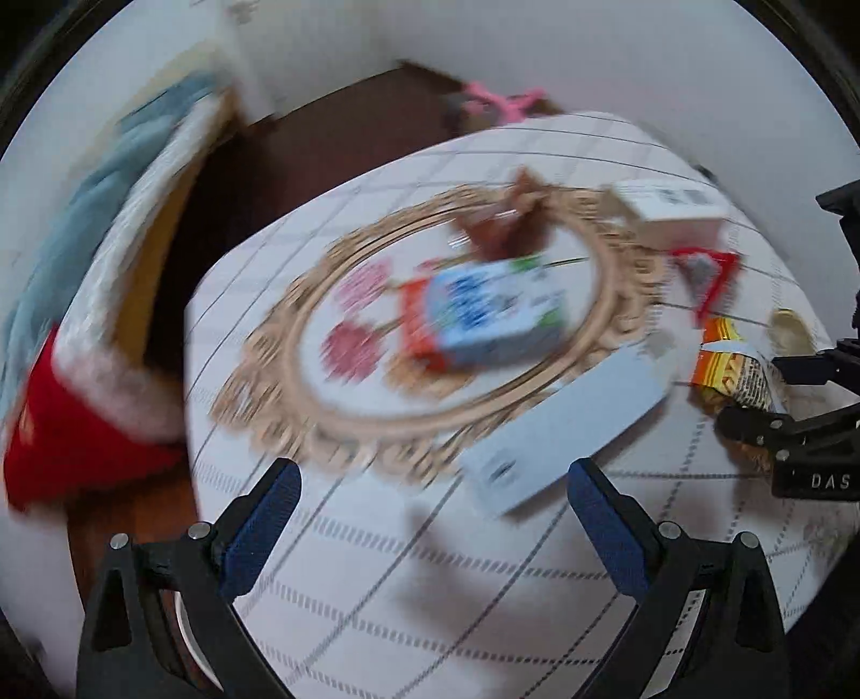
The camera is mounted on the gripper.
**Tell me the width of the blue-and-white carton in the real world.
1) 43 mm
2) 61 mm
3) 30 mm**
2

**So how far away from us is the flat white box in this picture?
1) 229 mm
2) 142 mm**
2

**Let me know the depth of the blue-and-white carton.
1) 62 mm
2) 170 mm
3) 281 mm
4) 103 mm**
2

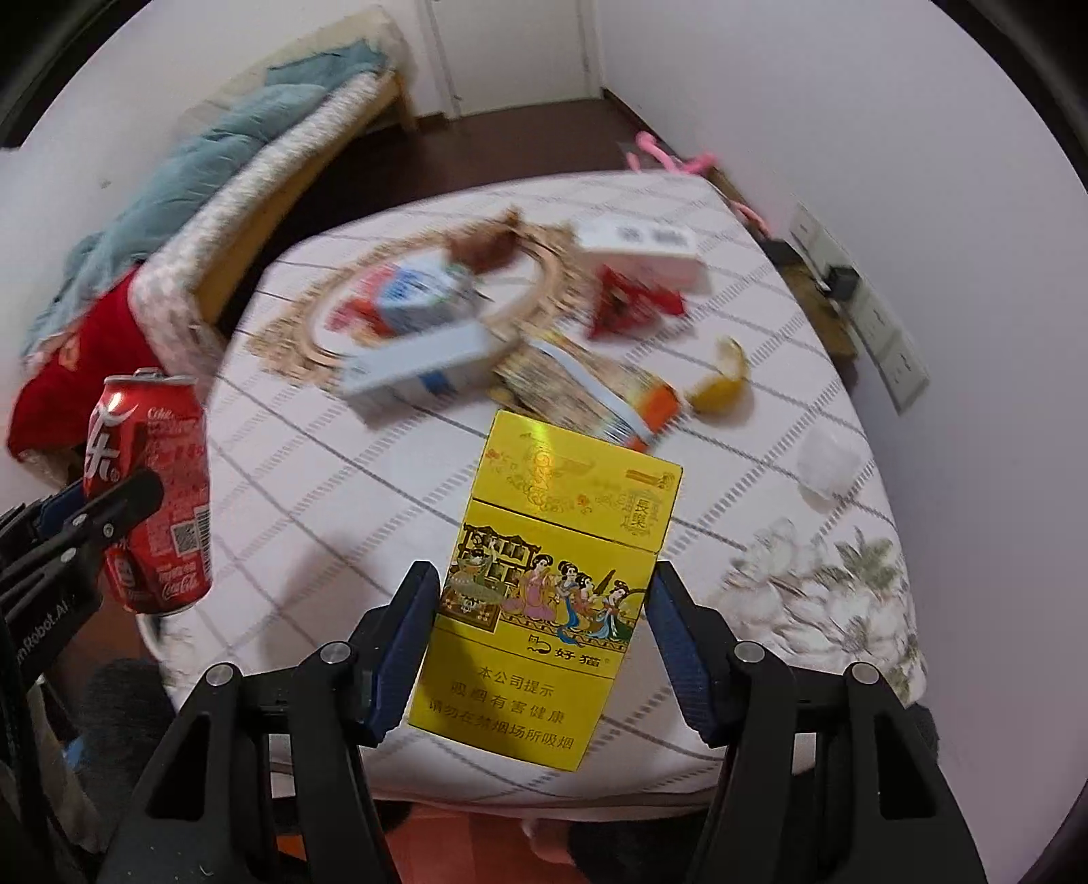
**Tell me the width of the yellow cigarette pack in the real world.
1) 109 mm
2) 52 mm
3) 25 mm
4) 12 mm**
2

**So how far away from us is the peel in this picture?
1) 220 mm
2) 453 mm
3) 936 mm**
1

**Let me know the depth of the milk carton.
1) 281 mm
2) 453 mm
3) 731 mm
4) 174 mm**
1

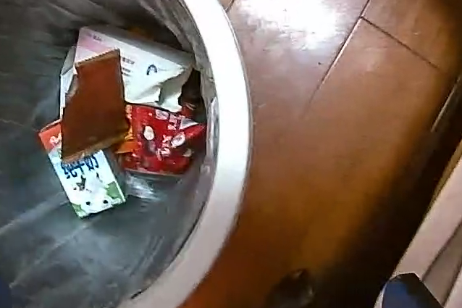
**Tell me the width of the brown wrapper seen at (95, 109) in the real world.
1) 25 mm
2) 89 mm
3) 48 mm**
3

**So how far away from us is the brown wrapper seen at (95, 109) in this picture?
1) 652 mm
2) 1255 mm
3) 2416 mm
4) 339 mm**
4

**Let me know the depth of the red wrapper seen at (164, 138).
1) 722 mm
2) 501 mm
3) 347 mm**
3

